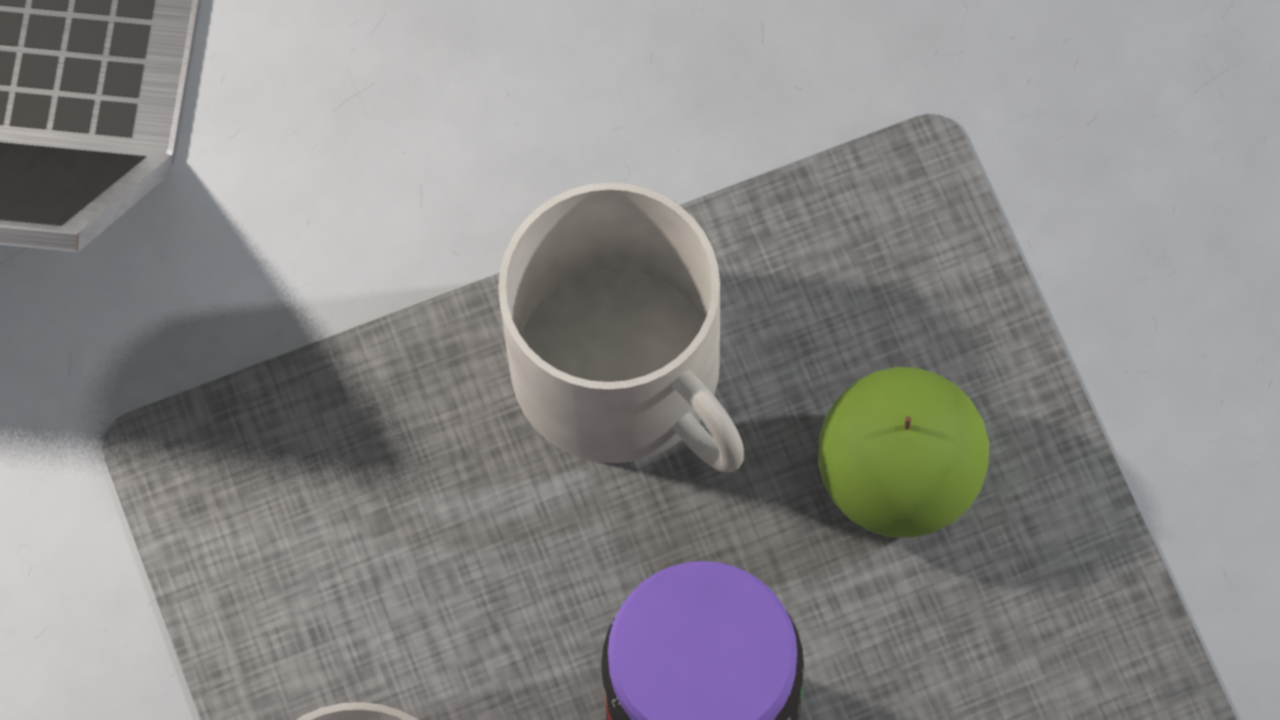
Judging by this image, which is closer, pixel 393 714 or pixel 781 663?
pixel 781 663

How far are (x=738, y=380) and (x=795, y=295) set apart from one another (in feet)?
0.15

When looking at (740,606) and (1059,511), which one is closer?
(740,606)

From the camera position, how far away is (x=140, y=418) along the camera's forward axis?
1.63m

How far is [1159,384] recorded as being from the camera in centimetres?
162.5

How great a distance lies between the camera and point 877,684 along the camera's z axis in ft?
5.19

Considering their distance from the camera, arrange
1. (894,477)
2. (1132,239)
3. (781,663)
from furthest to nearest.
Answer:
(1132,239) > (894,477) > (781,663)

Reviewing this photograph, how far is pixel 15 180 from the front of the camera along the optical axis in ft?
5.15

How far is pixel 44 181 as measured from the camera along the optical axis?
1572 millimetres

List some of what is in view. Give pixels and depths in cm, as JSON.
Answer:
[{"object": "mug", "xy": [615, 321], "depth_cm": 163.4}]

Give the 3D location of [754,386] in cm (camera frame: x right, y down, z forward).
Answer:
(4.9, 1.1, 162.7)

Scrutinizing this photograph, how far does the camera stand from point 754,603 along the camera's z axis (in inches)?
57.33

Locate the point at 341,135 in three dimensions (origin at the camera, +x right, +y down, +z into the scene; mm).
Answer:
(-131, -99, 1672)

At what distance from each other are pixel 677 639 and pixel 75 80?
1.347ft

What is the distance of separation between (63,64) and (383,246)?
16.5 centimetres

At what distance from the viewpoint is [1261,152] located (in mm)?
1661

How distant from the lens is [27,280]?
5.418 feet

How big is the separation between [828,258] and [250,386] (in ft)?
0.84
